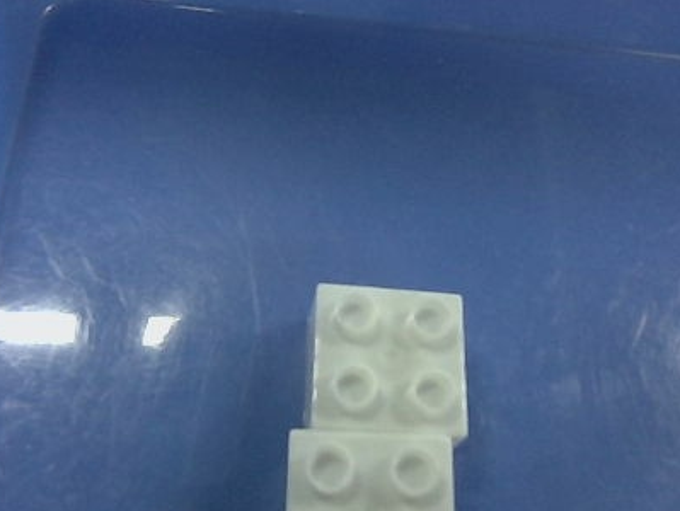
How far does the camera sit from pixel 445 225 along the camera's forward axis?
0.678 feet

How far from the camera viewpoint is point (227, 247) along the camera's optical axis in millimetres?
195

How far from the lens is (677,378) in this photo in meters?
0.20

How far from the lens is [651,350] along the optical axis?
0.20 metres

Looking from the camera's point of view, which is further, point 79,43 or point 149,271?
point 79,43

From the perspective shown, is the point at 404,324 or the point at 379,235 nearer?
the point at 404,324

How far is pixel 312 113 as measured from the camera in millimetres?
217

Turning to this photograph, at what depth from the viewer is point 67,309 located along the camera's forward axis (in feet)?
0.60

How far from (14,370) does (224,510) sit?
57 millimetres

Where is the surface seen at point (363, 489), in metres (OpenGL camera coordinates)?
(0.005, -0.044, -0.148)

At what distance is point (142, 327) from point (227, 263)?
1.03 inches

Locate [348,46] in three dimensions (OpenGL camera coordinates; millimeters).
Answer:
(2, 59, -229)

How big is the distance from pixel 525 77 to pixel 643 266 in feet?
0.21

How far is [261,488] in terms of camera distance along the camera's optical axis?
0.17 metres

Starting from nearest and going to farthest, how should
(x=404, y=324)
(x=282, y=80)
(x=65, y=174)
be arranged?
(x=404, y=324) < (x=65, y=174) < (x=282, y=80)

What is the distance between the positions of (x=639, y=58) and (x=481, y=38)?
0.05 m

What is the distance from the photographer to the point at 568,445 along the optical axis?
0.18 m

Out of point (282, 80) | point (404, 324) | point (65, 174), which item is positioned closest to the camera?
point (404, 324)

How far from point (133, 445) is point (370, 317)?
5.9 cm

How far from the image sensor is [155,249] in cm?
19.2

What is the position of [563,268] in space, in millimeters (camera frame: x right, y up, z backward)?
(57, -3, -206)

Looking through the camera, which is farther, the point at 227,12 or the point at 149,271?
the point at 227,12

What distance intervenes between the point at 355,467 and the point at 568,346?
73 mm
